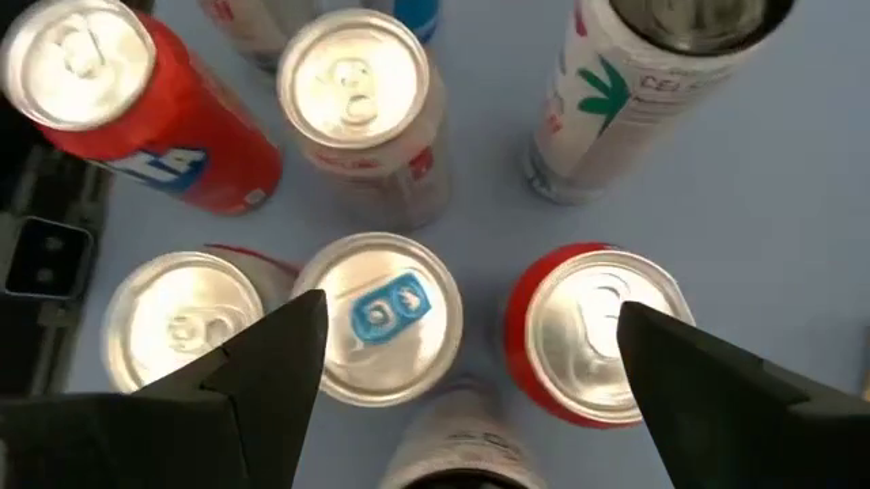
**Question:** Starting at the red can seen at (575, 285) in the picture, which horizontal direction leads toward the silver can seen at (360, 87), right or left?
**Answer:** Left

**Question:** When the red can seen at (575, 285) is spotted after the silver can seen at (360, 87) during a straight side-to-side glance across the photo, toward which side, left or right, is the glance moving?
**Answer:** Right

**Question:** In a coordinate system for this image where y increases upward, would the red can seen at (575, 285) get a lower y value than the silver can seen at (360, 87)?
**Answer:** Yes

